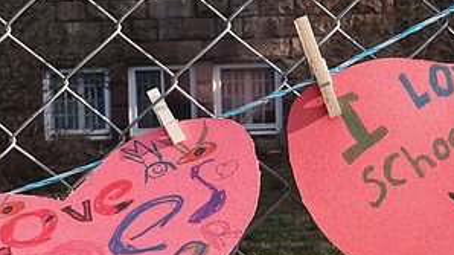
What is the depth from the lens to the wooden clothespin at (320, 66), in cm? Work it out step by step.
Edges: (299, 17), (338, 116)
Actual size parallel to the image plane ≈ 12.9 cm
Size in the image = √((338 - 299)² + (116 - 17)²) = 106 px
Focal length ≈ 1080 px
Depth = focal length · actual size / size in the image = 1080 · 12.9 / 106 = 131.4 cm
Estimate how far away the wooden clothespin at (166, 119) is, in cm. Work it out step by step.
Edges: (149, 89), (181, 142)
Actual size parallel to the image plane ≈ 7.6 cm
Size in the image = √((181 - 149)² + (142 - 89)²) = 62 px
Depth = focal length · actual size / size in the image = 1080 · 7.6 / 62 = 132.4 cm
